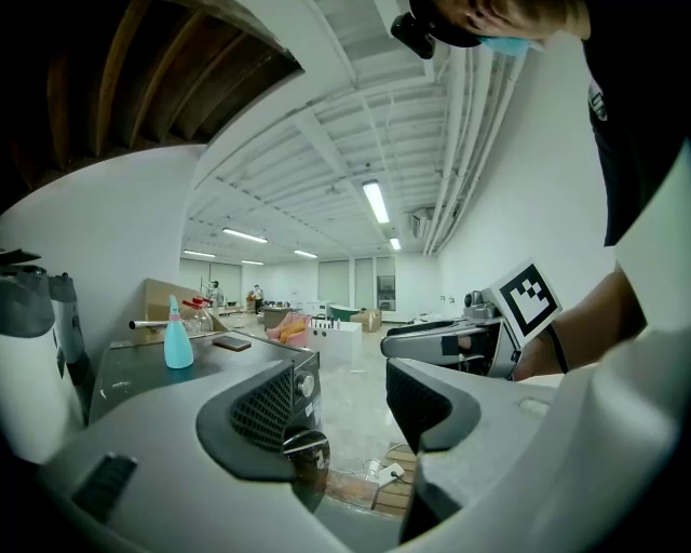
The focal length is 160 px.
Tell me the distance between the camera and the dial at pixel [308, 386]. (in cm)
42
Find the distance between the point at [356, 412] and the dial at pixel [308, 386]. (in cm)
169
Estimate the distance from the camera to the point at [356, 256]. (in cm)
545
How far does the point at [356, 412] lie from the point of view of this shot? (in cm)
156
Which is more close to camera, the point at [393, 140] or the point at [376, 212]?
point at [393, 140]
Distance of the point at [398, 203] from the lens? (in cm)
286
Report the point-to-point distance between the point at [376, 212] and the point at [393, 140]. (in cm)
113
